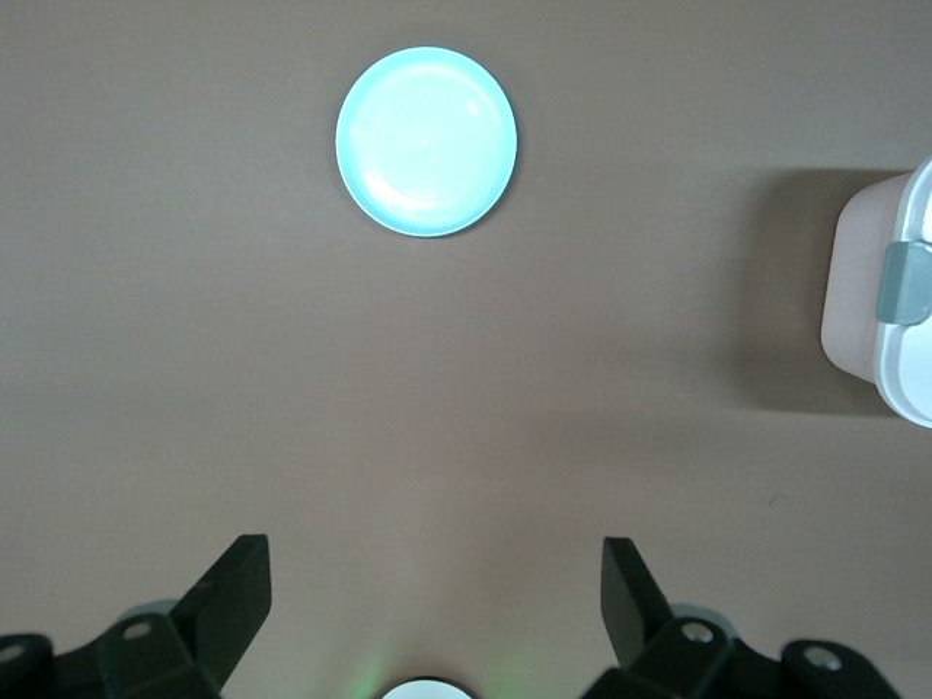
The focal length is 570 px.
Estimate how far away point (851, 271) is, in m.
0.539
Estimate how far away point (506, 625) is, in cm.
68.0
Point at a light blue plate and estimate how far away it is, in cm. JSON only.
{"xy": [425, 124], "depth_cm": 57.9}
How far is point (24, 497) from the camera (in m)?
0.679
